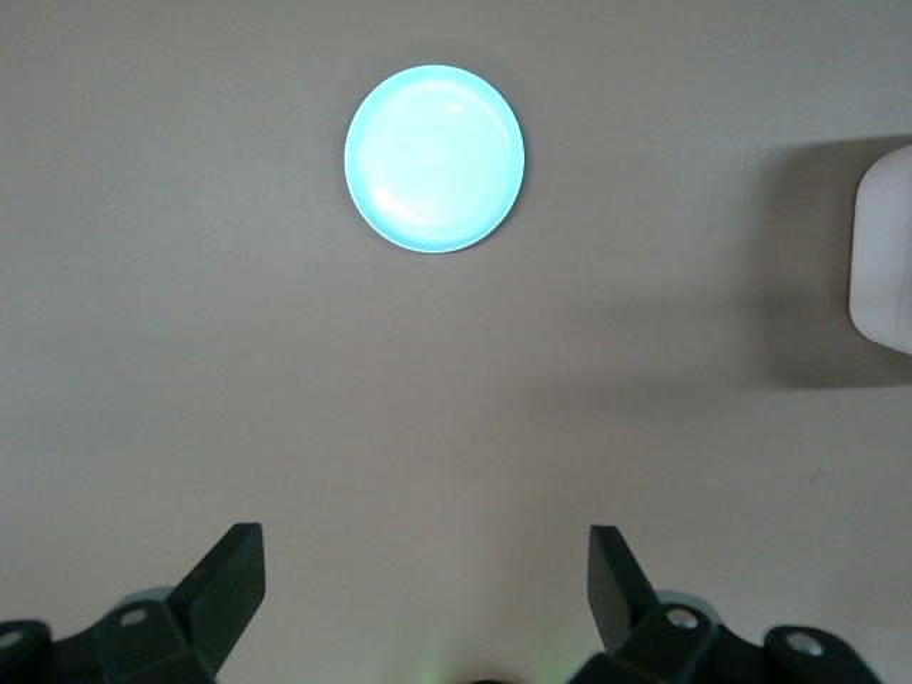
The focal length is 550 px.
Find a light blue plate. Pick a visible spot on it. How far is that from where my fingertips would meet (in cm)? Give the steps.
Where the fingertips would meet: at (426, 556), depth ≈ 16.4 cm
Light blue plate: at (435, 157), depth ≈ 57.5 cm
Forward = object depth - fingertip depth = 57.5 - 16.4 = 41.1 cm
Right of the fingertips ≈ -1.6 cm
Down from the fingertips ≈ -26.1 cm
Straight-line distance = sqrt(forward^2 + right^2 + down^2) = sqrt(41.1^2 + (-1.6)^2 + (-26.1)^2) = 48.7 cm
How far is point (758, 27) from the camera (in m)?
0.539
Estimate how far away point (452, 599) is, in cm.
67.1
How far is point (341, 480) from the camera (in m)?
0.653
